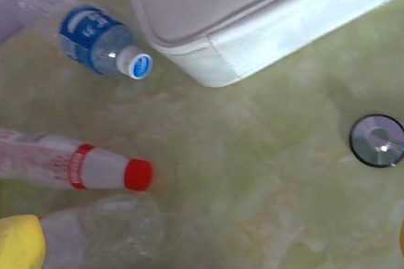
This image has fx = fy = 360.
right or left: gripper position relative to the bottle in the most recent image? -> right
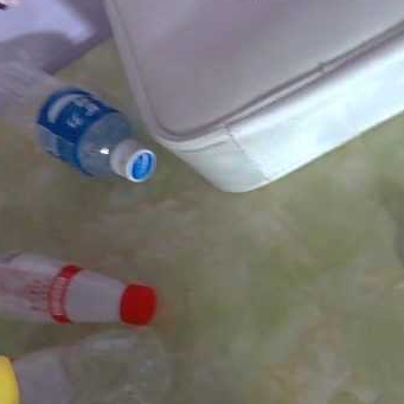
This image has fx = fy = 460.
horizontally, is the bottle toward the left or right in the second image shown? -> left
